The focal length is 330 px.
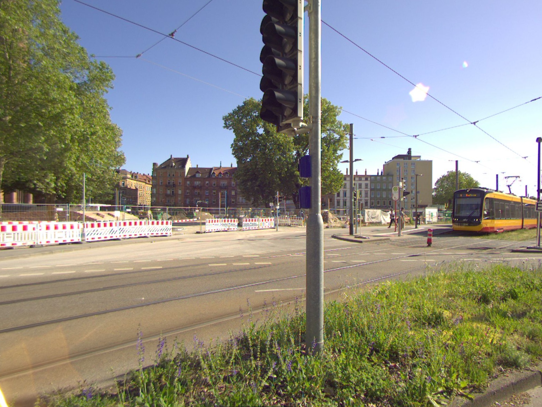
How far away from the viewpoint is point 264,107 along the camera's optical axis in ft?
9.56

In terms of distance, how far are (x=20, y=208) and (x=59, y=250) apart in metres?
55.3

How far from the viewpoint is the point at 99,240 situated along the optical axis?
56.4ft

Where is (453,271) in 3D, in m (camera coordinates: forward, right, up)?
(7.27, 3.94, -1.42)

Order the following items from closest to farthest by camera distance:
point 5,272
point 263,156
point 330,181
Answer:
point 5,272 → point 263,156 → point 330,181

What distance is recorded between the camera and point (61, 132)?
24326mm

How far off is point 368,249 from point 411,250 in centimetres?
166

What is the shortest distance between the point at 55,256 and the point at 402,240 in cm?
1567

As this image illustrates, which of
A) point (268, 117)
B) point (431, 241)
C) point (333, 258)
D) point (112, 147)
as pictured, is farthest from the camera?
point (112, 147)

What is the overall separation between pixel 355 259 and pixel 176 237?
1350cm

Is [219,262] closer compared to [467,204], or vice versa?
[219,262]

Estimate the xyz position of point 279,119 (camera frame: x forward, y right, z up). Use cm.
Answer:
(296, 8, 71)

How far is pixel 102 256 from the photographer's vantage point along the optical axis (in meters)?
10.8

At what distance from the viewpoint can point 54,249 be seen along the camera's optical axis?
13.2 m

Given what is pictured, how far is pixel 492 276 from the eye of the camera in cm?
668

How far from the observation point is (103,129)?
32497mm

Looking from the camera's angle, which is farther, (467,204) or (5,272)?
(467,204)

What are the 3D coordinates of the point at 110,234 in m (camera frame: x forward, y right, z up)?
(19.41, -9.39, -1.77)

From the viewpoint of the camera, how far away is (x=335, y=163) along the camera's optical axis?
186ft

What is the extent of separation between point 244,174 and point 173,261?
44.1 metres

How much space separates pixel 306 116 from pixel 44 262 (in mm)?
10023

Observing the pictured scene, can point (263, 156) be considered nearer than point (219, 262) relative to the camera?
No

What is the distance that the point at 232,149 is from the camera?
5692 centimetres
